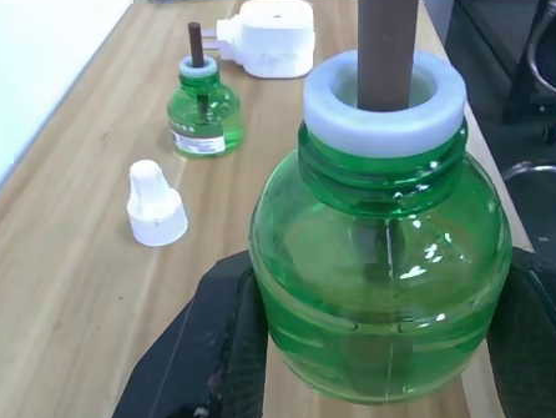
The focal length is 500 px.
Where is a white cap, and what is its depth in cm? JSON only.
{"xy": [155, 205], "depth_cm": 23.0}
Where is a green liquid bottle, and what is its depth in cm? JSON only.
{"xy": [379, 267], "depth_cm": 6.9}
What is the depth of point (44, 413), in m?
0.180
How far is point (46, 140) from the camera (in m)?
0.317
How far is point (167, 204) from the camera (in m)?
0.235
